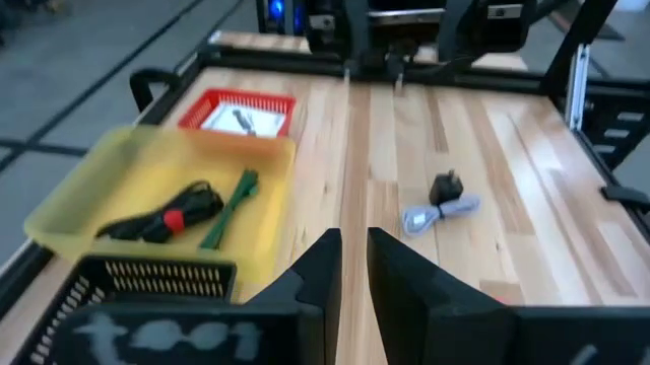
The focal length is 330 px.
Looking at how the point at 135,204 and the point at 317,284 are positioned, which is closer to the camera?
the point at 317,284

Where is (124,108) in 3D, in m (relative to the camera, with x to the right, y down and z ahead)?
(-1.285, -0.488, 2.070)

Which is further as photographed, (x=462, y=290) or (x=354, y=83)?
(x=354, y=83)

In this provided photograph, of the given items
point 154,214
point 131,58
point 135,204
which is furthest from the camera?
point 131,58

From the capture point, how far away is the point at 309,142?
541mm

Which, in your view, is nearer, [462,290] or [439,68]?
[462,290]

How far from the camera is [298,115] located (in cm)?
59.4

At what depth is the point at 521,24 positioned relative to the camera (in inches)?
9.79

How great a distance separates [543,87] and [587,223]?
0.348 metres

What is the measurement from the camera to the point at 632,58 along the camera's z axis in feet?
8.827

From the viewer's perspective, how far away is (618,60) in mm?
2655

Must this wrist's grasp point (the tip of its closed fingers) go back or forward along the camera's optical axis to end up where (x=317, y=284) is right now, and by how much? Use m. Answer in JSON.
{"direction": "back", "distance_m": 0.042}

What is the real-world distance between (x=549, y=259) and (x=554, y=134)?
0.949 ft

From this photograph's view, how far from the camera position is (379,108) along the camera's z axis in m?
0.619

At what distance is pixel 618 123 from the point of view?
674mm

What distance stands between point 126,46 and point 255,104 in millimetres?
2828

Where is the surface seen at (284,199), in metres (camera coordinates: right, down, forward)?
(-0.052, 0.017, 0.405)

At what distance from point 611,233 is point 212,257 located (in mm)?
497

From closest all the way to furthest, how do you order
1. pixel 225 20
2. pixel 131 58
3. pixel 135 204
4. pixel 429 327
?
pixel 429 327
pixel 135 204
pixel 131 58
pixel 225 20

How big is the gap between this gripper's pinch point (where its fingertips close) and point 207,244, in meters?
0.303

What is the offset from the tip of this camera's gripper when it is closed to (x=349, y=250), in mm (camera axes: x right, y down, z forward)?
(17, 60, 288)

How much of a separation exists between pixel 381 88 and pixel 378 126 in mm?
132

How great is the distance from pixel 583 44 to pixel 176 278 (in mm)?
752

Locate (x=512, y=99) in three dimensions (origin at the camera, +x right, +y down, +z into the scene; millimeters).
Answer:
(373, -173, 657)

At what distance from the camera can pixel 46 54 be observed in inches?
99.34

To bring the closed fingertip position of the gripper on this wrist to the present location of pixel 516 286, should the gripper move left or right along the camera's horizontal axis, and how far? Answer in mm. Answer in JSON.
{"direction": "right", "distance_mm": 205}

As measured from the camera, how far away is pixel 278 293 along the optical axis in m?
0.064
